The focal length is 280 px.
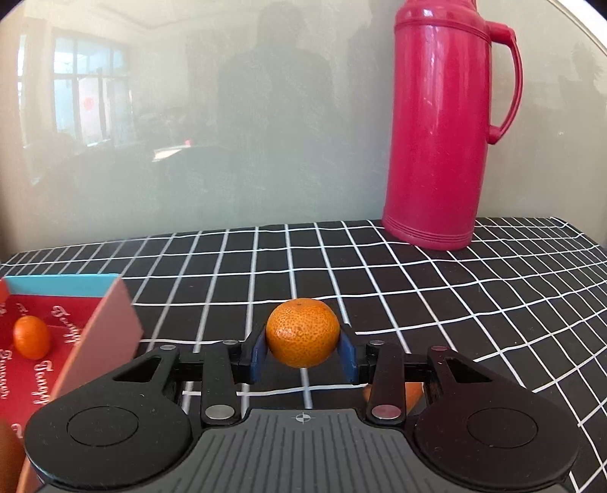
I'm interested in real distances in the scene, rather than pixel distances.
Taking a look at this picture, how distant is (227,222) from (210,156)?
0.101m

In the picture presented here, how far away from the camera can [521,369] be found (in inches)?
6.34

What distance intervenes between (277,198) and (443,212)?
0.228 metres

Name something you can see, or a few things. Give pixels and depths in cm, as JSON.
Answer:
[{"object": "small orange tangerine", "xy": [302, 338], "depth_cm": 12.0}, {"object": "open box", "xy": [114, 322], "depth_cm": 15.8}, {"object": "tall red thermos", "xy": [442, 125], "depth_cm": 26.5}]

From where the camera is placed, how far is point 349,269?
0.290 m

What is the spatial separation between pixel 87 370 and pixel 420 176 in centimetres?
36.0

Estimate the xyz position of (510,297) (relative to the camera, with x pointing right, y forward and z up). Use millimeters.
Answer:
(218, 239, -37)

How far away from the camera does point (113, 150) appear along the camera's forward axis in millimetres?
331

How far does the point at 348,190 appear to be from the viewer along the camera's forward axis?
40.8 cm

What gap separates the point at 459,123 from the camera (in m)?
0.258

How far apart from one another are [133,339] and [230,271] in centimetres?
12.7

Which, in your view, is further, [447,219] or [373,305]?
[447,219]

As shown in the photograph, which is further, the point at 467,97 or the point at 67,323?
the point at 467,97

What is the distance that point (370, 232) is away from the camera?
367 millimetres

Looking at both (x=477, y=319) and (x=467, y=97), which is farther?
(x=467, y=97)

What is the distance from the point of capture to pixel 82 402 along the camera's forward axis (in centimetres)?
5.0

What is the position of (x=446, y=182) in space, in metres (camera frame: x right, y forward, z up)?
(0.168, 0.294, 0.093)

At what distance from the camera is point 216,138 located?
35.0 centimetres
